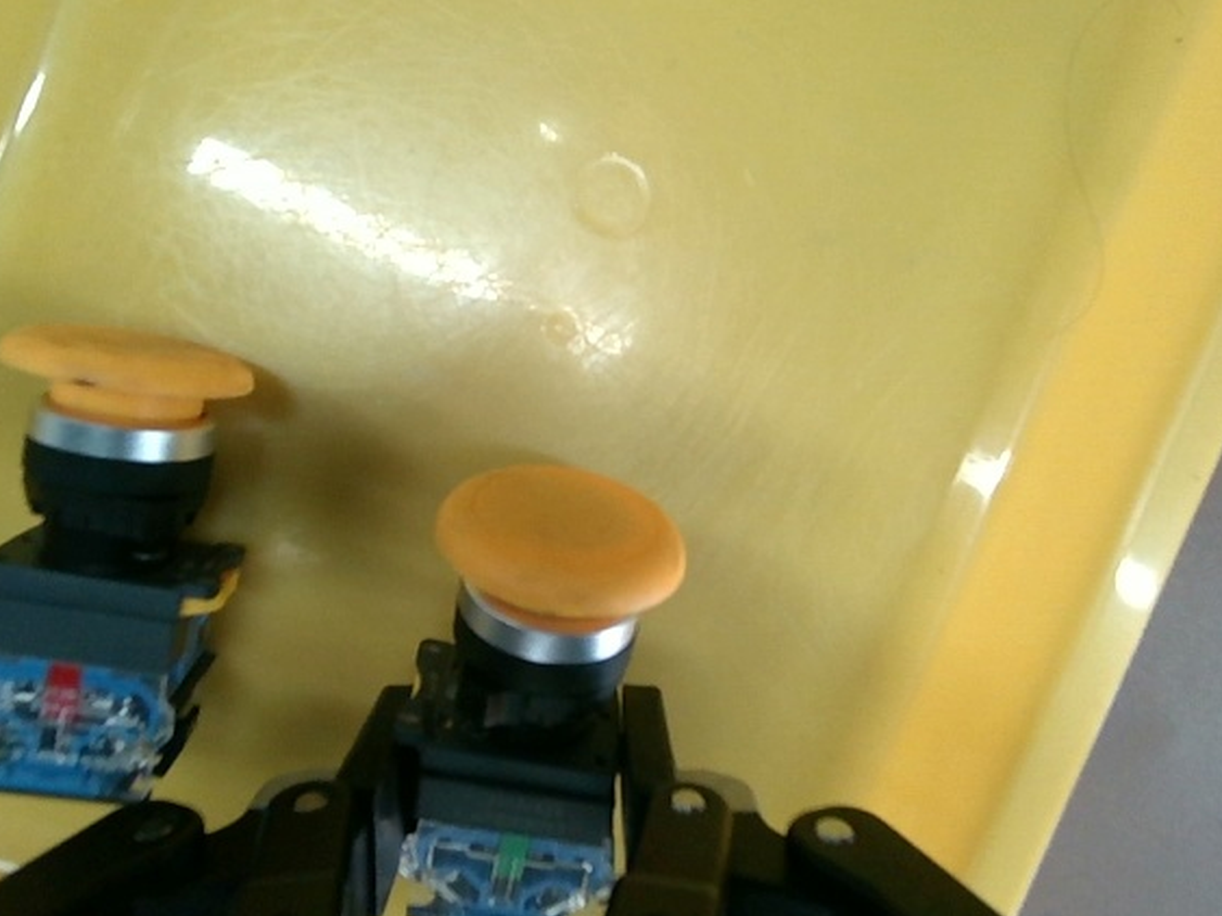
<question>the orange-capped button near 563,548, width
(Unit: centimeters)</question>
<answer>3.8 centimeters</answer>
<question>The yellow tray near 838,229 vs the orange-capped button near 563,548, which is nearer the lens?</question>
<answer>the orange-capped button</answer>
